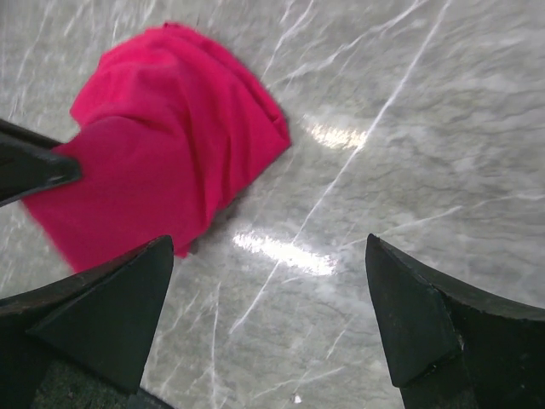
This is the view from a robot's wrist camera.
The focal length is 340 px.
What is the depth value of the red cloth at pixel (x=180, y=125)? Report lengths in cm.
Answer:
Depth: 25.6 centimetres.
Could you tell me whether the red cloth at pixel (x=180, y=125) would fit into a gap 30 centimetres wide? Reply YES or NO.
Answer:
YES
